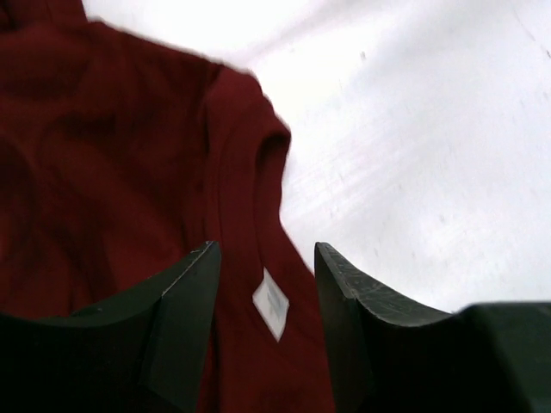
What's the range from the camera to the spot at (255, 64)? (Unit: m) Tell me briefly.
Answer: The spot at (255, 64) sits 0.209 metres from the camera.
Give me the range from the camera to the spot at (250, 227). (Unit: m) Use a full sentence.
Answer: The camera sees the spot at (250, 227) at a depth of 0.207 metres.
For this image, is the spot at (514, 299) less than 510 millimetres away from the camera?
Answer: Yes
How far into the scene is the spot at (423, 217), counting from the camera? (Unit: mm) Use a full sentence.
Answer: From the lens, the spot at (423, 217) is about 223 millimetres away.
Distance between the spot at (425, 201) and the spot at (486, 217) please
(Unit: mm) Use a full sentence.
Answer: A straight line from the spot at (425, 201) to the spot at (486, 217) would be 44 millimetres long.
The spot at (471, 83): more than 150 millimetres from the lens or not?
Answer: Yes
